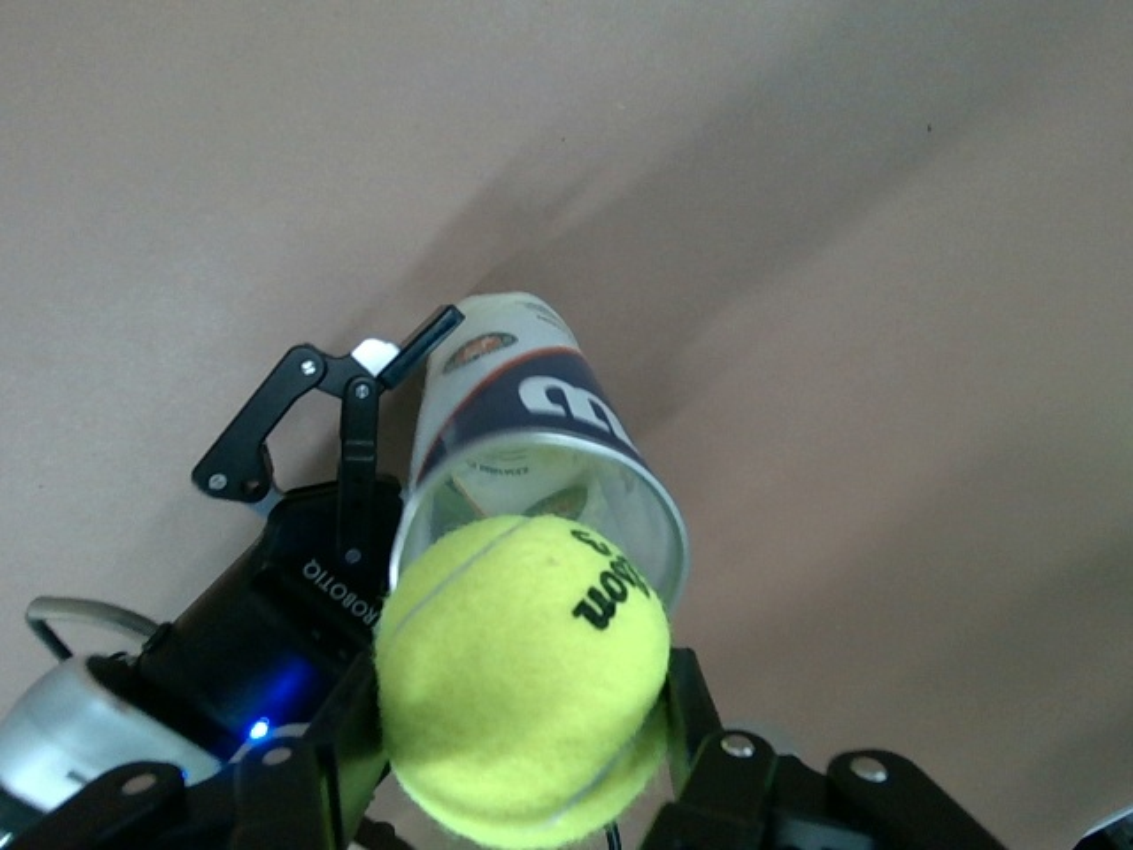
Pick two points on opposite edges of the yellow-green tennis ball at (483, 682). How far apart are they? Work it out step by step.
True size ≈ 5.6 cm
Opposite edges: (379, 682), (662, 682)
Size in the image = 662 − 379 = 283 px
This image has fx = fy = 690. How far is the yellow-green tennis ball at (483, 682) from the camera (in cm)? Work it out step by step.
Distance from the camera = focal length × true size ÷ size in the image = 690 × 5.6 ÷ 283 = 13.7 cm
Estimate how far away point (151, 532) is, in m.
0.388
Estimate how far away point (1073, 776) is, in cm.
56.6
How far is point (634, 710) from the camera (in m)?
0.130
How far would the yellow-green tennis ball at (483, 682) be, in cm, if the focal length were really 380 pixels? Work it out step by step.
Distance from the camera = focal length × true size ÷ size in the image = 380 × 5.6 ÷ 283 = 7.5 cm
